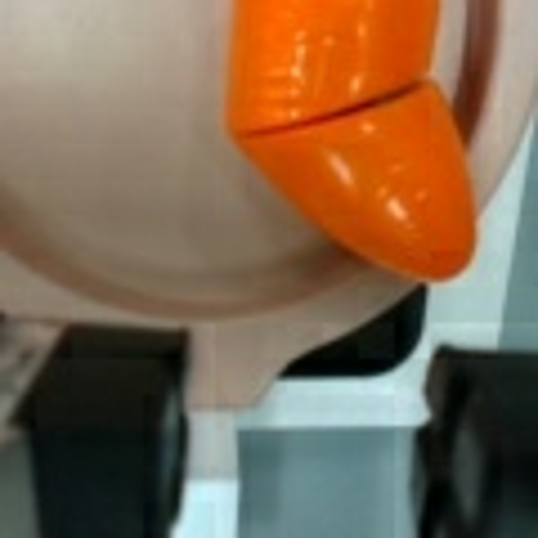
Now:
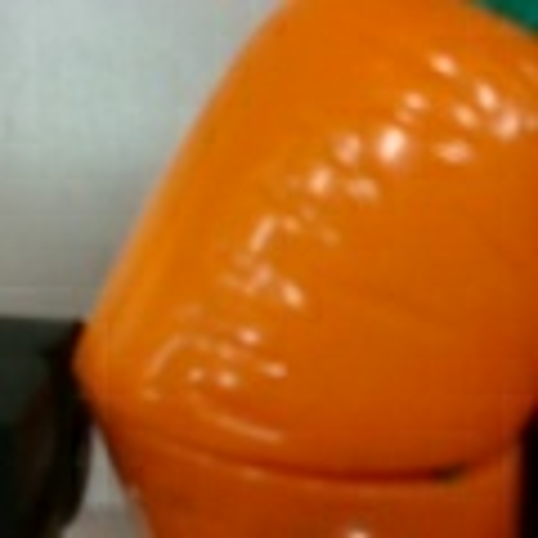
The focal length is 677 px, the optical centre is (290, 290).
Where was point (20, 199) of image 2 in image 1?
[140, 44]
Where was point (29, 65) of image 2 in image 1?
out of view
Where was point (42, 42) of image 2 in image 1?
out of view
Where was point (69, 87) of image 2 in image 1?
out of view
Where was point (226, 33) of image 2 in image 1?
out of view
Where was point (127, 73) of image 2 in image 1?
out of view
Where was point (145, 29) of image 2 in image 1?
out of view
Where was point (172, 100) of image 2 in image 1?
out of view
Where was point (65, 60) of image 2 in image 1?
out of view
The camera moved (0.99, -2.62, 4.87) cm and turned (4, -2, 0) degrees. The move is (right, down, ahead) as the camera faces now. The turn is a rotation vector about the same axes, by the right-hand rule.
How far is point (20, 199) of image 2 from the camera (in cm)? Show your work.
Match in image 1: (140, 44)
Lens distortion: small
Corrected for the turn = (140, 44) rotated by (-4, 2, 0) degrees = (168, 98)
Shift in x = 168 − 20 = 148 px
Pixels from centre = 168 − 290 = -122 px
Depth = (focal length × move right − pixels from centre × move ahead) ÷ shift = (677 × 0.99 − (-122) × 4.87) ÷ 148 = (670.23 − (-594.14)) ÷ 148 = 1264.37 ÷ 148 = 8.5 cm
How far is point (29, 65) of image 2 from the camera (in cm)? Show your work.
Match in image 1: out of view, so can't triangulate
Depth ≈ 8.2 cm
